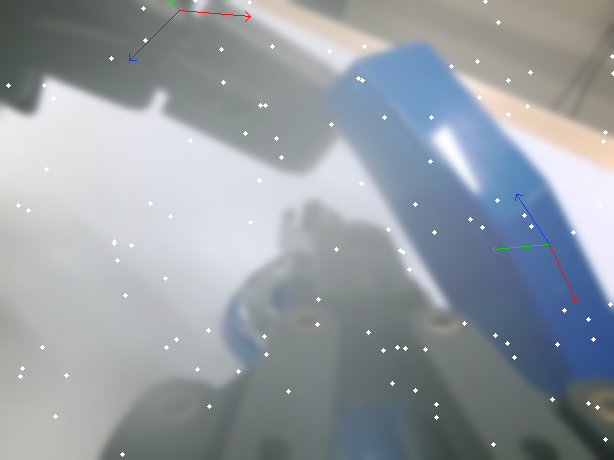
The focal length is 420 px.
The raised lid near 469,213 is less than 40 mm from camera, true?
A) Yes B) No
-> B
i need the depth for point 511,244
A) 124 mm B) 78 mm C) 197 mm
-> B
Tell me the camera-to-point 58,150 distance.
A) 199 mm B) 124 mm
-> A
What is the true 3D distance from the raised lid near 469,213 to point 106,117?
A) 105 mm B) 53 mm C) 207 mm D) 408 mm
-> C
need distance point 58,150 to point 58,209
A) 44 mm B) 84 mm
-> A
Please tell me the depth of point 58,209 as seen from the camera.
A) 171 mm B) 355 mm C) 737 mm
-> A
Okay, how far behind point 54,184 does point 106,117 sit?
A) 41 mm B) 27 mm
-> A
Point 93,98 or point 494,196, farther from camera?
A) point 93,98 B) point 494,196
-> A
